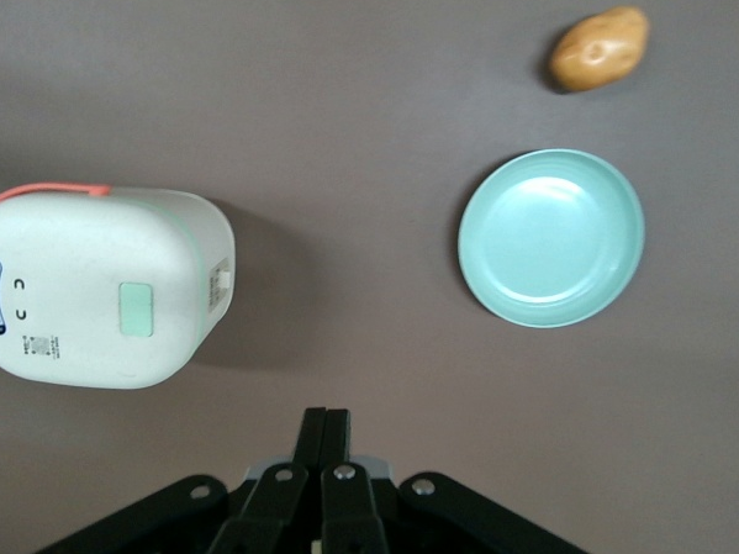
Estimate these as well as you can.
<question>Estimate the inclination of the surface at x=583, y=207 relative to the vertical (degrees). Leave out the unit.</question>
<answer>88</answer>
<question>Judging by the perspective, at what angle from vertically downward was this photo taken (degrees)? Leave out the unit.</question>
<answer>14</answer>
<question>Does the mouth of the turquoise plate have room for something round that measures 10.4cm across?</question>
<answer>yep</answer>
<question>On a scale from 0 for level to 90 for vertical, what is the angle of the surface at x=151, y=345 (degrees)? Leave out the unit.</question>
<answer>11</answer>
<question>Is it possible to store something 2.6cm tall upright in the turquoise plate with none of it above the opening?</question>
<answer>nope</answer>
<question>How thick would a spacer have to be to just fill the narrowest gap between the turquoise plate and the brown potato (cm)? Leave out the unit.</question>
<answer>5.9</answer>
